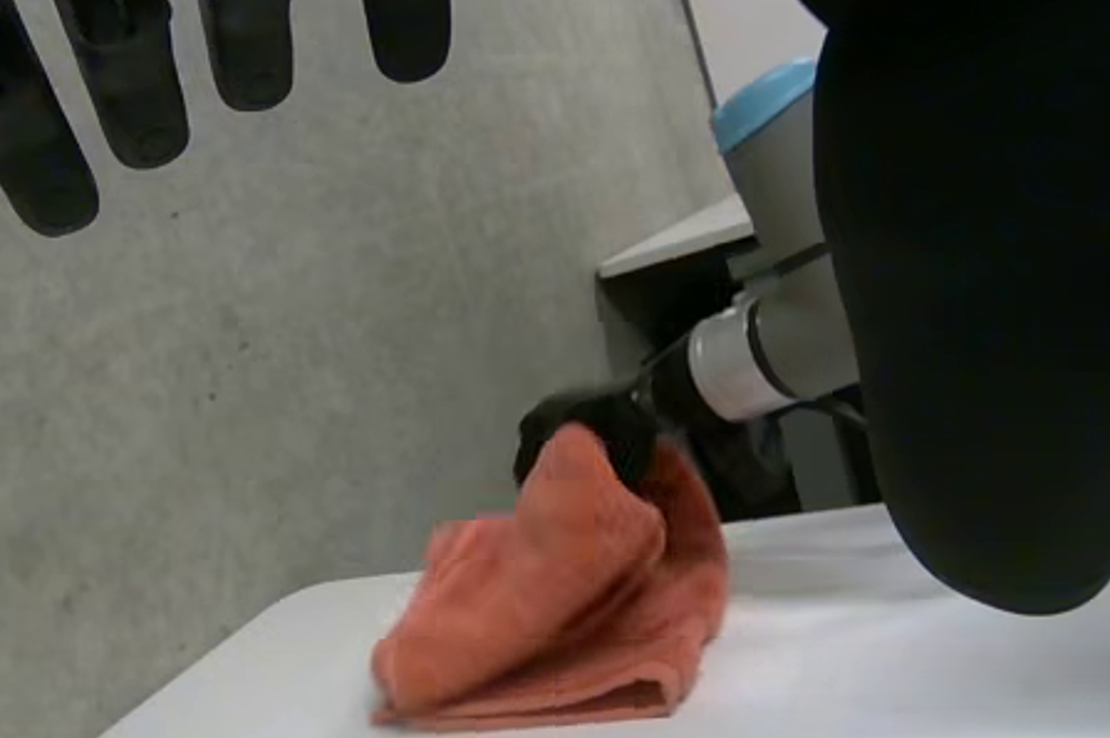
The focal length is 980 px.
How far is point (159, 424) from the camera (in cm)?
88.4
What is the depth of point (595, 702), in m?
0.545
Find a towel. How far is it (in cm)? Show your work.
Pixel: (561, 612)
Endpoints: (540, 451), (555, 723)
Size in the image = √((555 − 540)² + (723 − 451)²) = 272 px
Actual size ≈ 15.8 cm
Depth = focal length × actual size ÷ size in the image = 980 × 15.8 ÷ 272 = 56.9 cm
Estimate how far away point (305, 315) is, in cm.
107.8
